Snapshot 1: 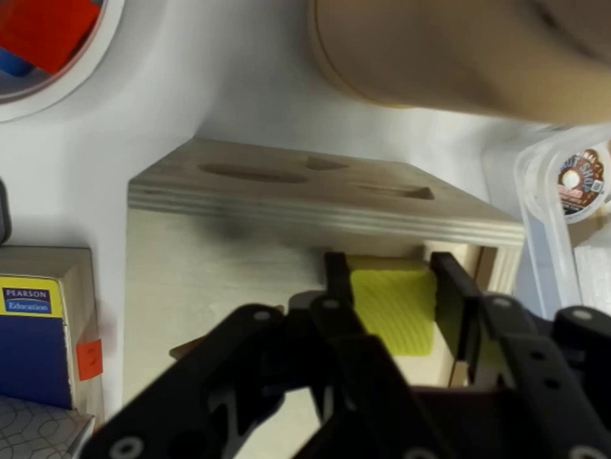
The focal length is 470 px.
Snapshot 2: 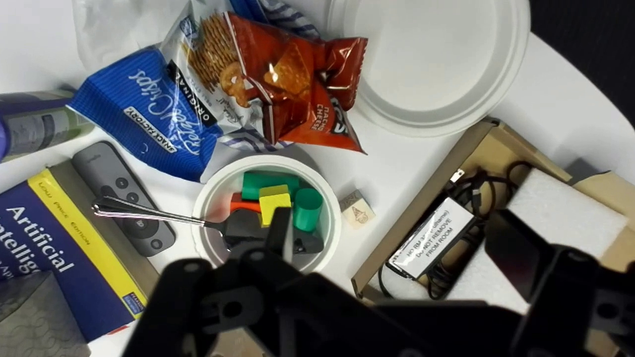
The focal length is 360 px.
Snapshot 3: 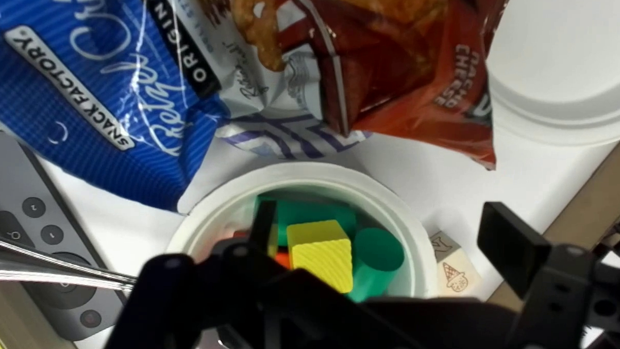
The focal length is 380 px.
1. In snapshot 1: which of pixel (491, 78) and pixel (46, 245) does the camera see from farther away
Pixel (46, 245) is deeper.
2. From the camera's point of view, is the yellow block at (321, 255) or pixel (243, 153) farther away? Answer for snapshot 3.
Pixel (243, 153) is deeper.
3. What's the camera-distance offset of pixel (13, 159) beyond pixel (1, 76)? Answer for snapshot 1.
by 4.2 centimetres
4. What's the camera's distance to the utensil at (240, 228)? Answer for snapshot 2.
Looks like 38.9 centimetres.
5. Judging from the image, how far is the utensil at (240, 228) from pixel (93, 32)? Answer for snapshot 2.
The distance is about 23.0 centimetres.
